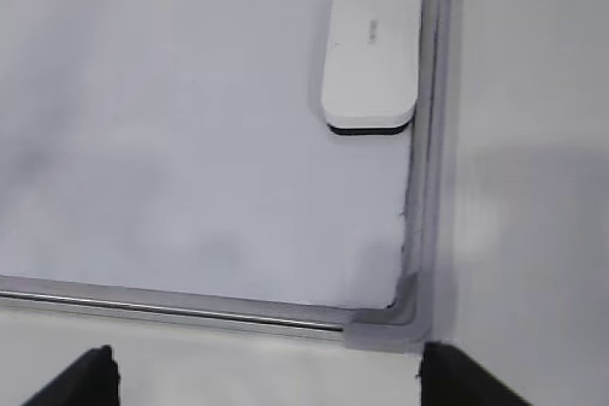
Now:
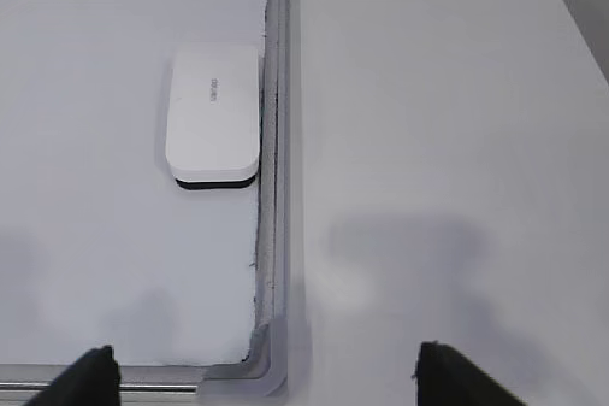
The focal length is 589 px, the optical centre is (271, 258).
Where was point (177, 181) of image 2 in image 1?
[329, 126]
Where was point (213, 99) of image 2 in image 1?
[372, 42]
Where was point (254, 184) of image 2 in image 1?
[407, 131]
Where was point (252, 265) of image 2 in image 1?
[401, 214]
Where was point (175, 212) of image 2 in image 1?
[327, 157]
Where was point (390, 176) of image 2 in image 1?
[556, 124]
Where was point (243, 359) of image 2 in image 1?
[389, 305]
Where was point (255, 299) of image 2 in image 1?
[403, 248]
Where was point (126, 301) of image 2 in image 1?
[280, 242]
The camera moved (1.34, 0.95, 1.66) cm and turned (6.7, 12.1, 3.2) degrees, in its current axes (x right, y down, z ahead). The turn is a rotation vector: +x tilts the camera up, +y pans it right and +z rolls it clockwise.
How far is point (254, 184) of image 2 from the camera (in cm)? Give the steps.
In image 1: (407, 131)
Lens distortion: small
Corrected for the turn = (407, 131) rotated by (-6.7, -12.1, -3.2) degrees = (274, 200)
Parallax in x = 274 - 254 = 20 px
Pixels from centre = 274 - 271 = 3 px
Depth = (focal length · move right - pixels from centre · move ahead) / parallax = (589 · 1.34 - 3 · 1.66) / 20 = (789.26 - 4.98) / 20 = 784.28 / 20 = 39.2 cm
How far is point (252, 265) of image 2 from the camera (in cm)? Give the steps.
In image 1: (401, 214)
Lens distortion: small
Corrected for the turn = (401, 214) rotated by (-6.7, -12.1, -3.2) degrees = (274, 280)
Parallax in x = 274 - 252 = 22 px
Pixels from centre = 274 - 271 = 3 px
Depth = (focal length · move right - pixels from centre · move ahead) / parallax = (589 · 1.34 - 3 · 1.66) / 22 = (789.26 - 4.98) / 22 = 784.28 / 22 = 35.6 cm
